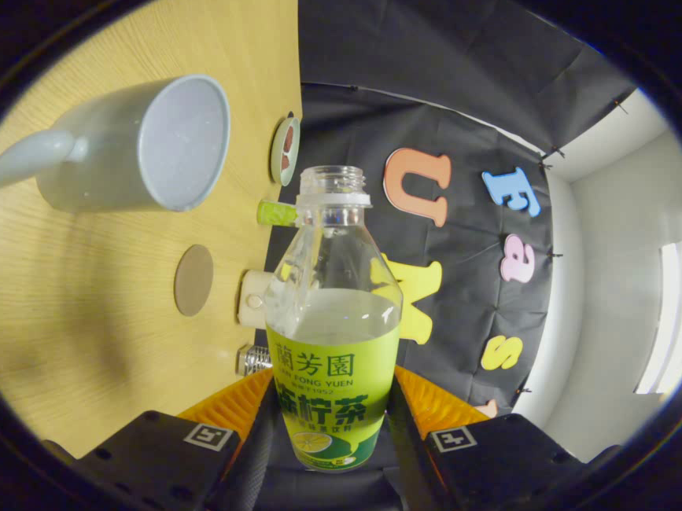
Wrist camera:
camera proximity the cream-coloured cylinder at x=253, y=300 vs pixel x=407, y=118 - The cream-coloured cylinder at x=253, y=300
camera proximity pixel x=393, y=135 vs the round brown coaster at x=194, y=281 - The round brown coaster at x=194, y=281
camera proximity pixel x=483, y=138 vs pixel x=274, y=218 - Pixel x=274, y=218
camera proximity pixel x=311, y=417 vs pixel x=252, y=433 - Pixel x=252, y=433
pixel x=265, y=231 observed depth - 621mm
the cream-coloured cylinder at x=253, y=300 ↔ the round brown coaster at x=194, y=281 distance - 202mm
